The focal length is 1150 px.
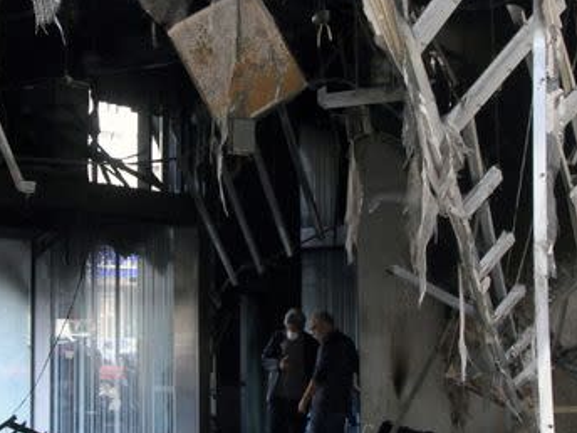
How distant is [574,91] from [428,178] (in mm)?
1080

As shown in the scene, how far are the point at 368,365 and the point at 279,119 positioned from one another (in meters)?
3.54

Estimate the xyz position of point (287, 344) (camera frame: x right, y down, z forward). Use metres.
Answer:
(0.00, 1.33, 12.13)

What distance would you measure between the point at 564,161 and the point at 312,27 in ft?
18.1

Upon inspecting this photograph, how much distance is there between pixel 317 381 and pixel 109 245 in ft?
12.0

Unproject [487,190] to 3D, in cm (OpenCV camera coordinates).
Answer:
(107, -14, 611)

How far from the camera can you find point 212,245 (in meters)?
13.2

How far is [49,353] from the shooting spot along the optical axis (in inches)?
556

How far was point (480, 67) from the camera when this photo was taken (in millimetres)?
10584

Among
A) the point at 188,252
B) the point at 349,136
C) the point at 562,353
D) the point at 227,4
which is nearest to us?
the point at 227,4

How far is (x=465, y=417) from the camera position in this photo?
10.2 m

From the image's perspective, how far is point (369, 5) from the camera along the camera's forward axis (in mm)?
5407

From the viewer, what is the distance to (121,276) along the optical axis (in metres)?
13.5

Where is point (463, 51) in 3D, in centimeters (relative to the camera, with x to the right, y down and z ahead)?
(165, -155, 1066)

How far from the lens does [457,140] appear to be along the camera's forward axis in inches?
227

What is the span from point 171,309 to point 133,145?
6.47ft

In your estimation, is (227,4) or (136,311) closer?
(227,4)

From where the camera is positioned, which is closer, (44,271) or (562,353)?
(562,353)

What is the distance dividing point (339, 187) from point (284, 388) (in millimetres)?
2516

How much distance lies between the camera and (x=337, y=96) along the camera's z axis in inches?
276

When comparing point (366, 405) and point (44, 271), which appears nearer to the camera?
point (366, 405)

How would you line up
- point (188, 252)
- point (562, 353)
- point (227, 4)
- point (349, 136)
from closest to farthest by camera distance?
point (227, 4) < point (562, 353) < point (349, 136) < point (188, 252)

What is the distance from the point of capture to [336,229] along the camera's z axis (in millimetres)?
13543
